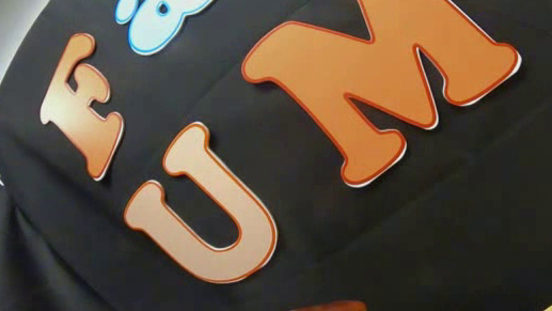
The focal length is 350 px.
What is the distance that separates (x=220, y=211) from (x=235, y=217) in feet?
0.11

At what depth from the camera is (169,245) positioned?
0.70 meters

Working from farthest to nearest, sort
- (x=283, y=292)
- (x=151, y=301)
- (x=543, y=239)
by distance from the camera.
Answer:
(x=151, y=301), (x=283, y=292), (x=543, y=239)

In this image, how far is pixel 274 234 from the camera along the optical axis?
0.61 meters

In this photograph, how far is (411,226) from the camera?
1.718 feet

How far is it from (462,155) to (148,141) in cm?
58.0

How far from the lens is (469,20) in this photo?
43.8cm

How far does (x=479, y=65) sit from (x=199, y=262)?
0.68m

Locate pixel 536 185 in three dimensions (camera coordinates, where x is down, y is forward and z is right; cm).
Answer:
(3.5, 45.3, 43.2)

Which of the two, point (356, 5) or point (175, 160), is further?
point (175, 160)

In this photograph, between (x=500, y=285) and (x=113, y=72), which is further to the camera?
(x=113, y=72)

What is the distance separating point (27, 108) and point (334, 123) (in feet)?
2.83

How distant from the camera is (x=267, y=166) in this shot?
59.3 cm

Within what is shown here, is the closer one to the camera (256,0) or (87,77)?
(256,0)

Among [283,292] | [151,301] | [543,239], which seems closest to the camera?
[543,239]

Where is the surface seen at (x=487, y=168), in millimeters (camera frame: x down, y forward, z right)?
(10, 470, 331)

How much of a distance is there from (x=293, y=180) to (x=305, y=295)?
0.26 meters

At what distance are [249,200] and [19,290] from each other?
26.28 inches

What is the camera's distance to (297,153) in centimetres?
57.1

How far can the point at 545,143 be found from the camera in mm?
441

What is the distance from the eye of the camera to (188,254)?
689mm

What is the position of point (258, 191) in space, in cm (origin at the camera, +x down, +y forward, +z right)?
(7.2, 60.7, -3.0)

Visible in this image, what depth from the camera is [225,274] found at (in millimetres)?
667
